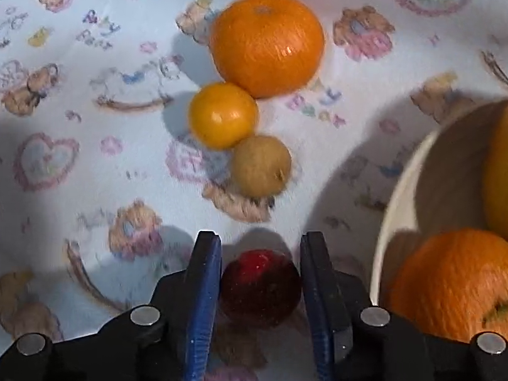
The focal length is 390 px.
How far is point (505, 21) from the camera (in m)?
0.130
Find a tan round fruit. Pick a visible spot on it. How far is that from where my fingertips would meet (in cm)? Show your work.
Where the fingertips would meet: pixel (265, 249), depth: about 12.9 cm
Tan round fruit: pixel (261, 164), depth: about 13.9 cm
Ahead = object depth - fingertip depth = 13.9 - 12.9 = 1.0 cm
Right of the fingertips: about -0.2 cm
Down from the fingertips: about -2.9 cm
Total distance = sqrt(ahead^2 + right^2 + down^2) = sqrt(1.0^2 + (-0.2)^2 + (-2.9)^2) = 3.1 cm
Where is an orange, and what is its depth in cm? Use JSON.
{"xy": [460, 289], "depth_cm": 9.0}
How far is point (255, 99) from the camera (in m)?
0.169
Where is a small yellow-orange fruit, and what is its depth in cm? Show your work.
Location: (223, 116)
Edge pixels: (193, 136), (249, 94)
Span in the image = sqrt((249 - 193)^2 + (136 - 94)^2) = 70 px
Actual span: about 2.8 cm
Distance from the camera = focal length * actual span / span in the image = 390 * 2.8 / 70 = 15.6 cm
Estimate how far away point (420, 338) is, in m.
0.069
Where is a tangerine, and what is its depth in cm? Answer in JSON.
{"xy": [267, 45], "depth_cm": 15.2}
